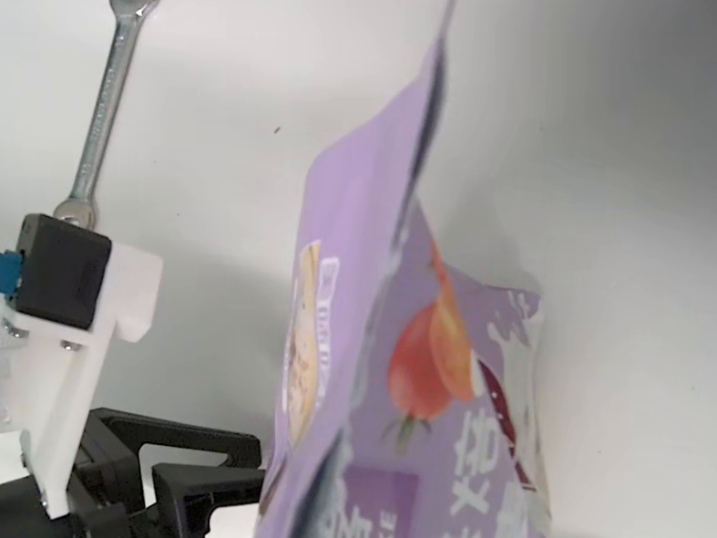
Q1. How far is point (x=626, y=467) from where the picture was taken in centimetres? Round it. Leave out the unit.
A1. 26

Q2. How far apart, point to point, are point (x=698, y=336) and point (x=194, y=88) in centimetres? Round it. Leave out the unit.
A2. 26

Q3. What depth does the camera see point (x=262, y=41) at in centimetres? Round it. Leave out the unit.
A3. 33

Q4. Please estimate how far point (x=713, y=346) lies from point (x=626, y=467). Report lengths in centimetres. Round it. Leave out the unit.
A4. 5

Q5. farther from camera: point (x=200, y=150) or point (x=698, y=336)?
A5. point (x=200, y=150)

Q6. Is point (x=713, y=346) out past 60 centimeters from the camera? Reply YES or NO.
A6. NO.

